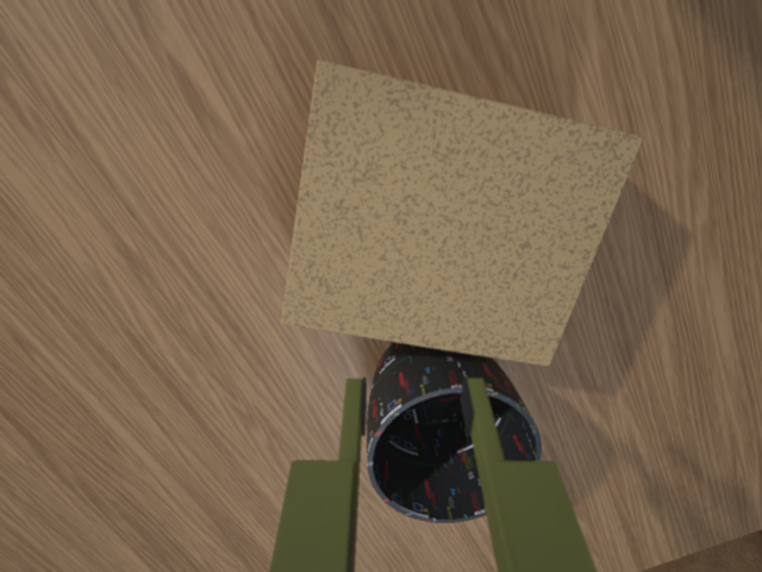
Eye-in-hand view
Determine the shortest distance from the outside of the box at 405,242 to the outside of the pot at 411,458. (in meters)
0.017
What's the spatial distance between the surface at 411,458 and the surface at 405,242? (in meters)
0.192
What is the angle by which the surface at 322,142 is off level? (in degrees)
0
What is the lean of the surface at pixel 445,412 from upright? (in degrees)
90
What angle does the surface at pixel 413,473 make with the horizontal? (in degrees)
87
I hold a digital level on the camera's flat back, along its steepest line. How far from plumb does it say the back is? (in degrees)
67
